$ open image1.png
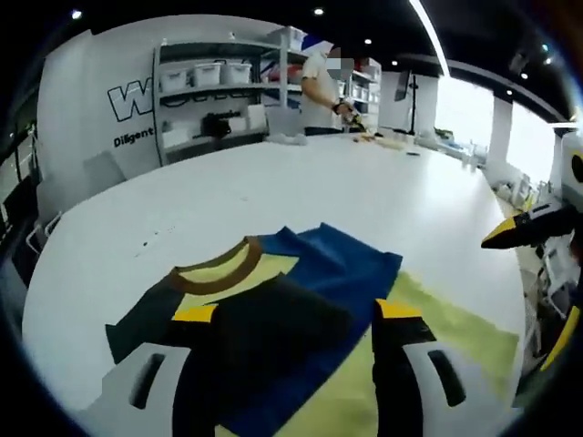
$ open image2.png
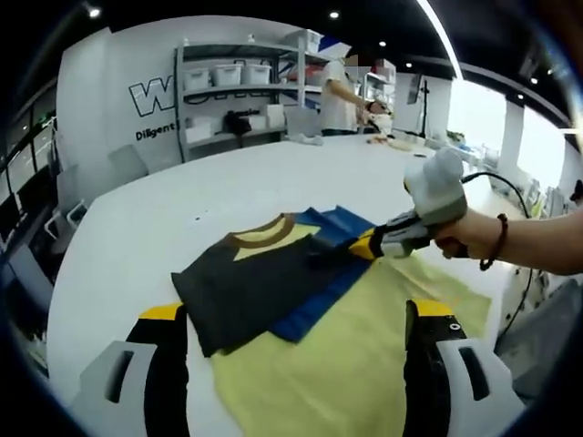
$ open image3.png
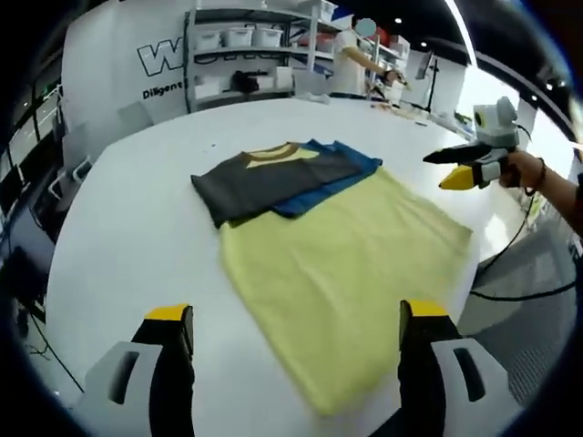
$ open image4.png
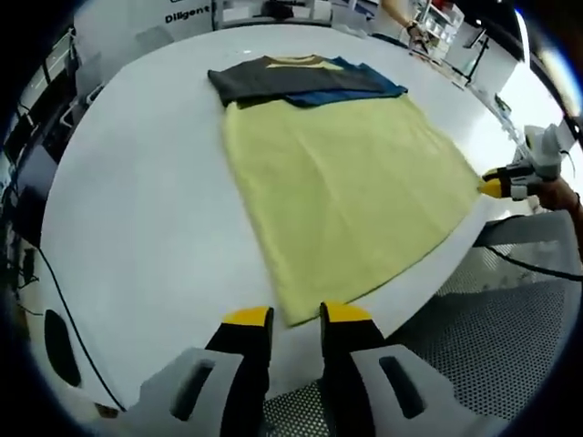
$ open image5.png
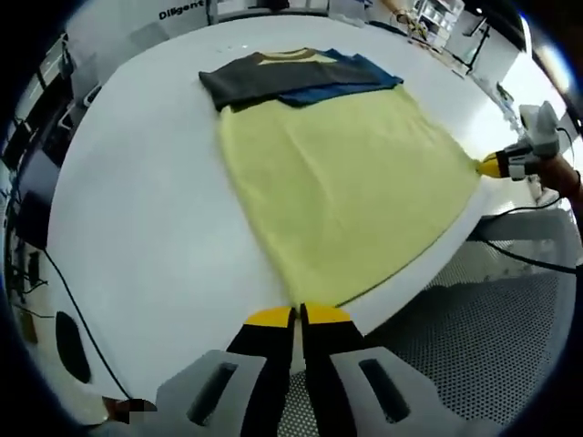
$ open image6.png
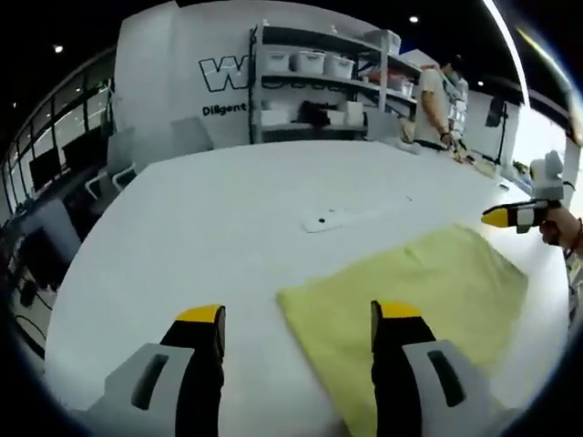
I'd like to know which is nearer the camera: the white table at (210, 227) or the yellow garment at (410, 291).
the yellow garment
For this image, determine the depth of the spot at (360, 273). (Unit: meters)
0.202 m
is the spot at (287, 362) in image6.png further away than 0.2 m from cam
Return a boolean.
false
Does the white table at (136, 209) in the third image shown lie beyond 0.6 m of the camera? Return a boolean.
false
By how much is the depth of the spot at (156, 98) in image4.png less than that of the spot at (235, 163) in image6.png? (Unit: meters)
0.312 m
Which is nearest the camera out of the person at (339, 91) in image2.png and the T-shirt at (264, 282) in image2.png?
the T-shirt
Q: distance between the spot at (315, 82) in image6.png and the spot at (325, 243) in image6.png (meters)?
2.504 m
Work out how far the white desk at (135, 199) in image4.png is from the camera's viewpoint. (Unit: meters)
0.141 m
